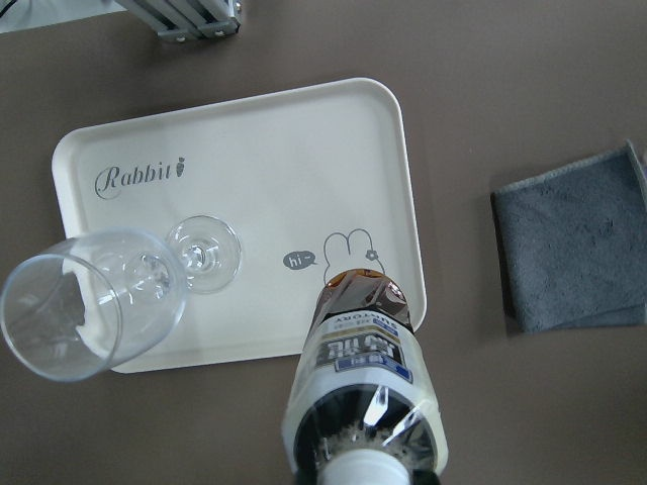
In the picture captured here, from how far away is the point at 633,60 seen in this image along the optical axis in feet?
1.21

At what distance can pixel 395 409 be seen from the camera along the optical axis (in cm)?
9.7

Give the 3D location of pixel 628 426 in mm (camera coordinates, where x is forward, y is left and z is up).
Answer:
(403, -263, -161)

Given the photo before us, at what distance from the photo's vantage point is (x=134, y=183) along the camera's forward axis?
41.9cm

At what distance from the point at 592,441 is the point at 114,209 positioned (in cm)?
47.2

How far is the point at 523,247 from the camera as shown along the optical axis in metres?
0.38

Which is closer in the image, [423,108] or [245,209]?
[423,108]

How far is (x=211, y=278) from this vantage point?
1.385ft

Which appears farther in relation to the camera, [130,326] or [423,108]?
[423,108]

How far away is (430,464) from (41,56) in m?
0.47

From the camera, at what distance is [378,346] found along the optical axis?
0.12 metres

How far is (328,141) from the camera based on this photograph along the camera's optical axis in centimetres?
39.8

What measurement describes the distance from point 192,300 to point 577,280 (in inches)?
13.06

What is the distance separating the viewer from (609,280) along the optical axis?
381 millimetres

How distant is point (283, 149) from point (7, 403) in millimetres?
371

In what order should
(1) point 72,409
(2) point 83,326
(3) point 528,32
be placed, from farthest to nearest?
1. (1) point 72,409
2. (3) point 528,32
3. (2) point 83,326

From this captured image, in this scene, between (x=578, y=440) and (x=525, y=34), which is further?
(x=578, y=440)

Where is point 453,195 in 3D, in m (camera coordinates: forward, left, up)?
(0.394, -0.108, 0.038)

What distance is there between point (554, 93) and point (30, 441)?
22.81 inches

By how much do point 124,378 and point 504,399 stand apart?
13.78 inches

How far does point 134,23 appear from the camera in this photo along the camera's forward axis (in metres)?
0.40

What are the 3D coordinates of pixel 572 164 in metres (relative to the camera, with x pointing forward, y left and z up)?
(0.378, -0.200, 0.062)

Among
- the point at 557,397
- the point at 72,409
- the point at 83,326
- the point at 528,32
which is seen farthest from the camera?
the point at 72,409
